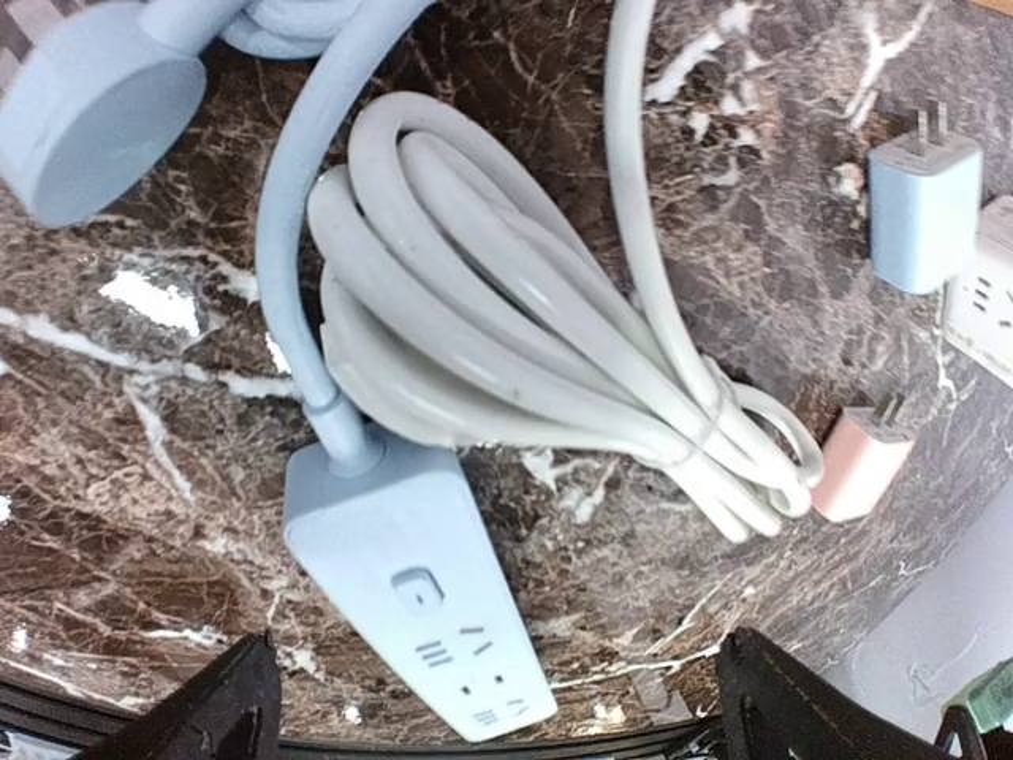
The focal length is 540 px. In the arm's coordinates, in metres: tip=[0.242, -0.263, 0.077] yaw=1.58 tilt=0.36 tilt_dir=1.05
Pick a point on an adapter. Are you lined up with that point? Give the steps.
Adapter: at (926, 173)
Where the gripper would land: (453, 527)
Error right in the picture: about 0.141 m
Error up in the picture: about 0.080 m
Picture right, in the arm's axes = (cos(yaw), sin(yaw)) = (cos(1.58), sin(1.58)) = (-0.009, 1.000)
Picture up, in the arm's axes = (-sin(yaw), cos(yaw)) = (-1.000, -0.009)
Move = error right * picture right + error up * picture up = 0.141 * (-0.009, 1.000) + 0.080 * (-1.000, -0.009) = (-0.081, 0.140) m
Target = tip + move = (0.242, -0.263) + (-0.081, 0.140) = (0.161, -0.123) m
Distance to move = sqrt((-0.081)^2 + 0.140^2) = 0.162 m
Lined up (within 0.02 m)? 0.162 >= 0.02, so no
